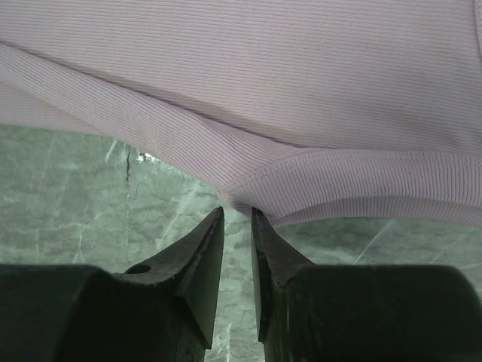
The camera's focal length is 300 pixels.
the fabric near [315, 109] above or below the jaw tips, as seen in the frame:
above
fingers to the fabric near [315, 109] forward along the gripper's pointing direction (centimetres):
4.0
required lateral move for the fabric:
right
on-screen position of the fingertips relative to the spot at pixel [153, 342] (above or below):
above
